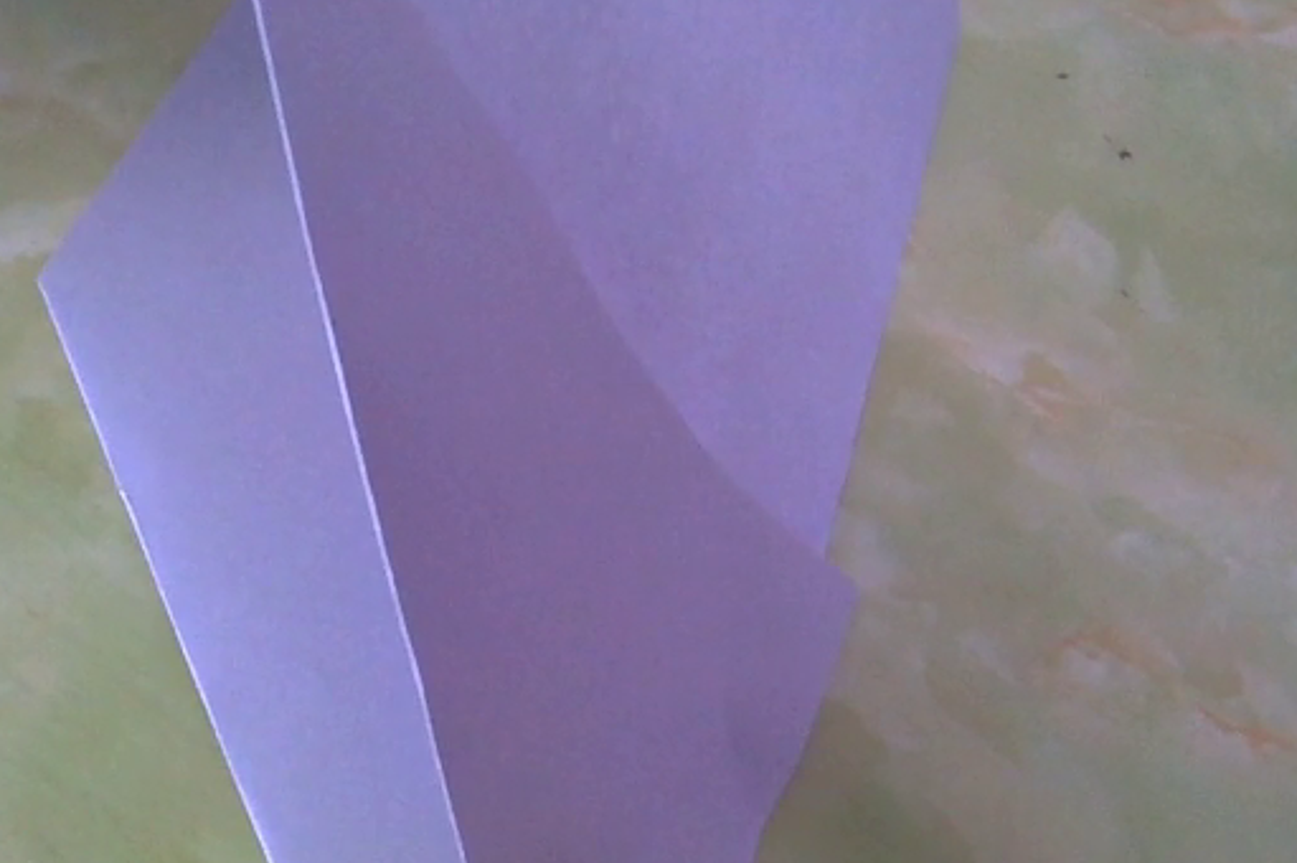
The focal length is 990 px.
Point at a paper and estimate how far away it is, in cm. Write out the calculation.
Position in the image: (592, 336)
Edge pixels: (110, 454), (845, 585)
Apparent size = sqrt((845 - 110)**2 + (585 - 454)**2) = 747 px
Actual size ~ 8.8 cm
Depth = focal length * actual size / apparent size = 990 * 8.8 / 747 = 11.7 cm
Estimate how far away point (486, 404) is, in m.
0.100
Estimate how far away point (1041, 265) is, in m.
0.148
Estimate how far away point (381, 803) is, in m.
0.102
